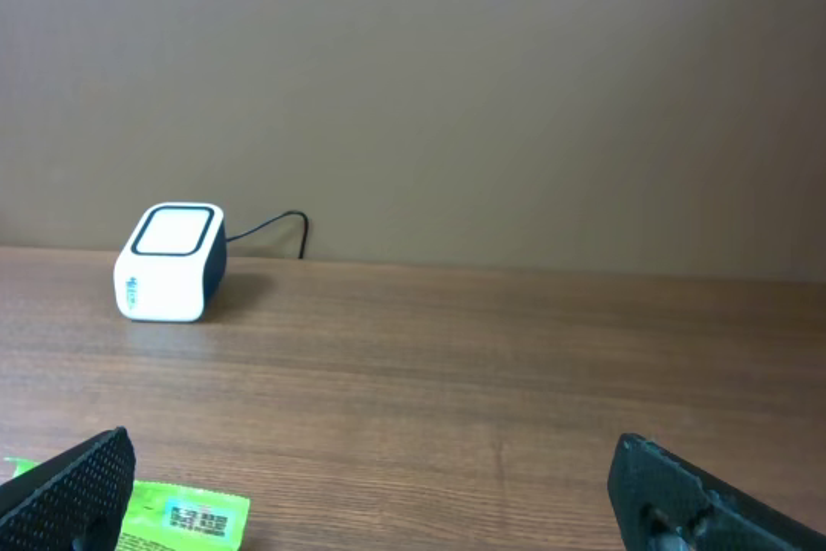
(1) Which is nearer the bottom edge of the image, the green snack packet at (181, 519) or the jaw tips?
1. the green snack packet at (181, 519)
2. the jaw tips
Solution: 1
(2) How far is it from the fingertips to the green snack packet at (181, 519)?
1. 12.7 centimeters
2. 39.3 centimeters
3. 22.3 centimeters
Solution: 3
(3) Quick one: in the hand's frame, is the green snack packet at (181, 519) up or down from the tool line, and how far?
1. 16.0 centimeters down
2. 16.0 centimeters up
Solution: 1
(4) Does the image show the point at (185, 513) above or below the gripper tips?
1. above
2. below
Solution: 2
